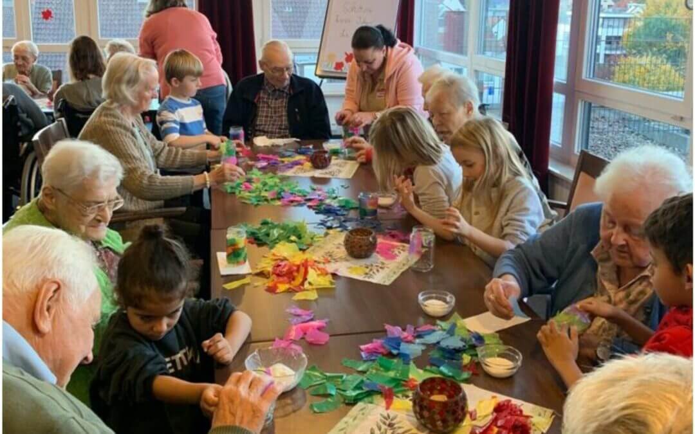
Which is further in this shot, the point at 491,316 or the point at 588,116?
the point at 588,116

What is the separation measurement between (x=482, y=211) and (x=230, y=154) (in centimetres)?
162

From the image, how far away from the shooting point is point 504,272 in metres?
2.06

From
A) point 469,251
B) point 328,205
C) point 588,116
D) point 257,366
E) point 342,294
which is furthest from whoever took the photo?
point 588,116

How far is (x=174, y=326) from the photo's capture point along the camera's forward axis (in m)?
1.78

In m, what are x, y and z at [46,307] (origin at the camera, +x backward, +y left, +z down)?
(-1.16, 0.52, 0.16)

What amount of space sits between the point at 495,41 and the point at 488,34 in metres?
0.15

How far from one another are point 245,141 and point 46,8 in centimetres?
377

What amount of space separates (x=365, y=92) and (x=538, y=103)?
1.11 metres

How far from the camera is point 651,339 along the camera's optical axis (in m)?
1.42

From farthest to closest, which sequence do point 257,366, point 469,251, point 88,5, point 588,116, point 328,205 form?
point 88,5
point 588,116
point 328,205
point 469,251
point 257,366

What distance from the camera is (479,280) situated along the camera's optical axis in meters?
2.14

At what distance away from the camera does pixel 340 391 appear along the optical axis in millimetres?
1498

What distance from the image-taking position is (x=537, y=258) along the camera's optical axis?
6.97 feet

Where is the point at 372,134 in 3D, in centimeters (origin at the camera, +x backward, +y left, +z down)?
(-284, -11, -35)

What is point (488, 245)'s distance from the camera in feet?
7.63

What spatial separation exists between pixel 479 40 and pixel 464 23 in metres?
0.43

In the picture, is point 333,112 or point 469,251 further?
point 333,112

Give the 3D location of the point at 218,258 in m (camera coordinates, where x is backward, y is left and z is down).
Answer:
(-2.29, 0.44, 0.14)

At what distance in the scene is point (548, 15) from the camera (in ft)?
13.2

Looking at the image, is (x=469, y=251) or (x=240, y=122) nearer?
(x=469, y=251)

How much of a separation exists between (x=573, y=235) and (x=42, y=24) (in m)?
6.50

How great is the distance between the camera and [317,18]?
7.12m
